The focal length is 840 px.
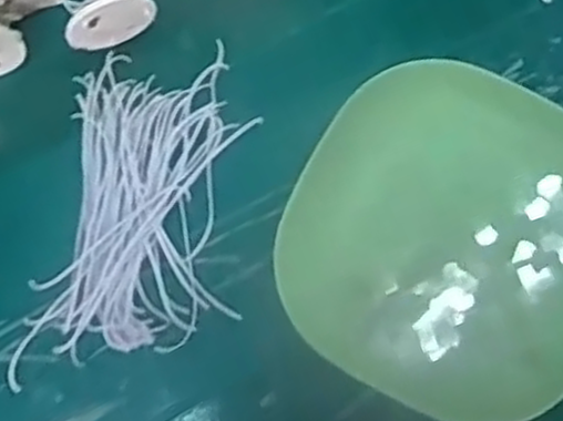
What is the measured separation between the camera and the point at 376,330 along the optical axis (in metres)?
0.370

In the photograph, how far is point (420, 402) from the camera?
360 millimetres

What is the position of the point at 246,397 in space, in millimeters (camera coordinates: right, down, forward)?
(-14, 82, 387)

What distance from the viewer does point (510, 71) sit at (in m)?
0.391

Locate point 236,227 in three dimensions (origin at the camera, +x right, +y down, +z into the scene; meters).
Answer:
(-0.020, 0.008, 0.397)

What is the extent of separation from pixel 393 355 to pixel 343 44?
5.82 inches

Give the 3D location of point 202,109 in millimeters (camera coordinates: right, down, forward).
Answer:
(-37, -48, 402)

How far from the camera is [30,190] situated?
423mm

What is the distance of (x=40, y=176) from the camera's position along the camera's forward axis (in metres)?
0.424

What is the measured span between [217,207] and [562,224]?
16.0 cm

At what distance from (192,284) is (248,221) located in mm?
38

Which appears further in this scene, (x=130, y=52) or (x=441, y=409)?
(x=130, y=52)

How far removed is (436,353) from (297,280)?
69 mm

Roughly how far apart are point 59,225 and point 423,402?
195 millimetres

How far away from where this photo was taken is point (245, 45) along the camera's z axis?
0.405 metres

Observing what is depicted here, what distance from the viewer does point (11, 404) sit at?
39.5cm

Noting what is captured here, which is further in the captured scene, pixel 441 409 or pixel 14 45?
pixel 14 45

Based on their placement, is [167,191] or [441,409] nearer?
[441,409]

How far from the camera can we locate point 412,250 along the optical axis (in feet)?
1.250

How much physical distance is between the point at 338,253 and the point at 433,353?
0.061 metres

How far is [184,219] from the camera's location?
0.396m
